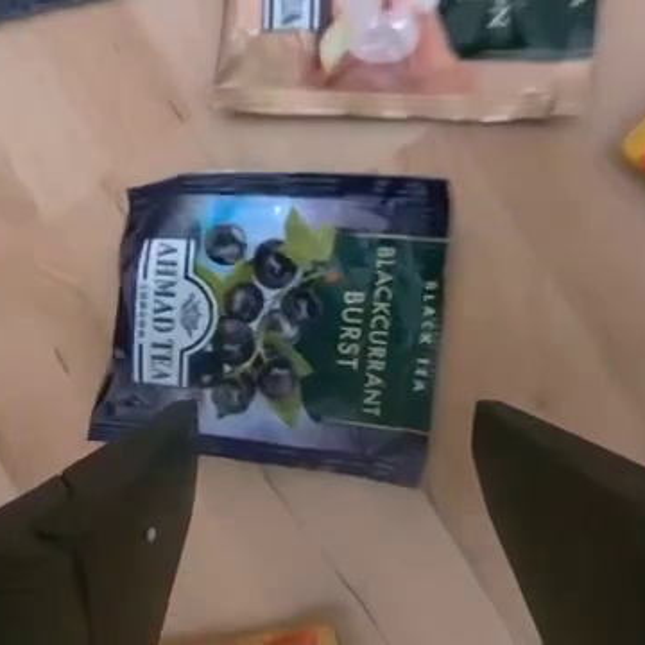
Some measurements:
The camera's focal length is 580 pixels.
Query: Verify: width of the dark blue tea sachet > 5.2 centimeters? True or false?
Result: True
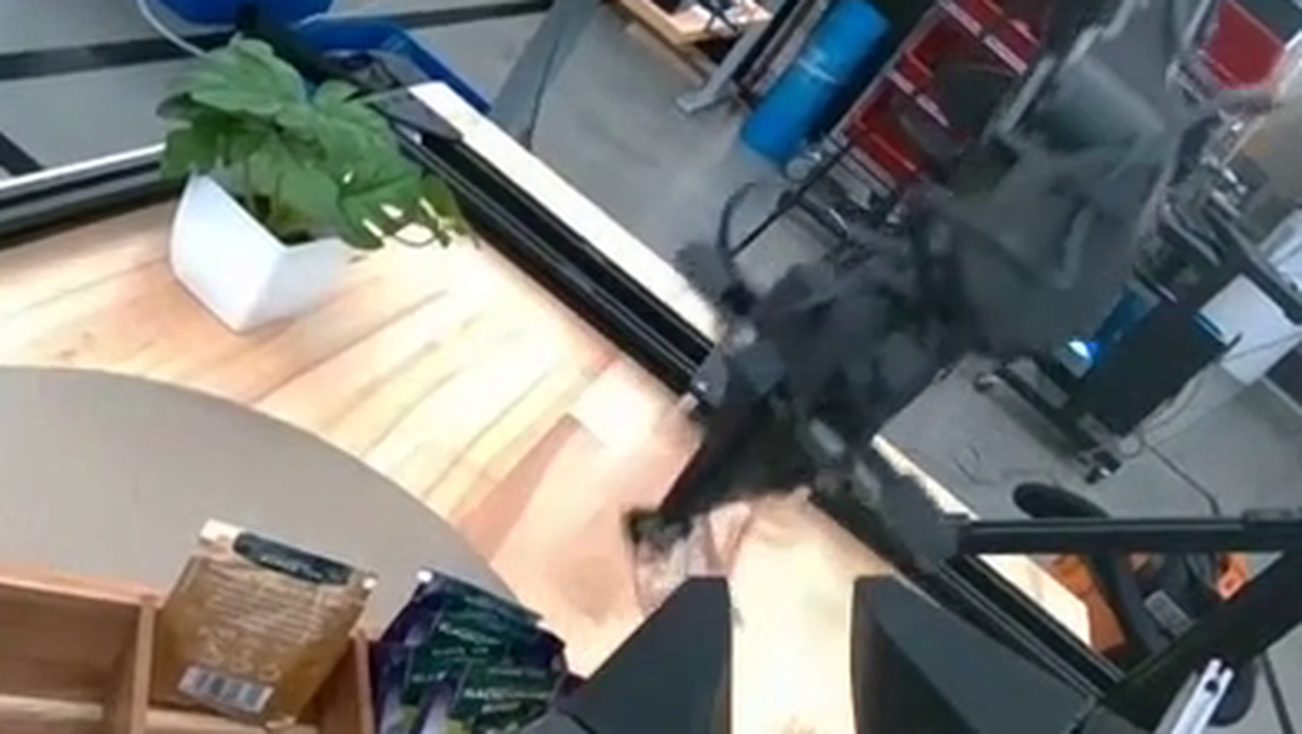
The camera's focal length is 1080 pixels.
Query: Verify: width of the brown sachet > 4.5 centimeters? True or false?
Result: True
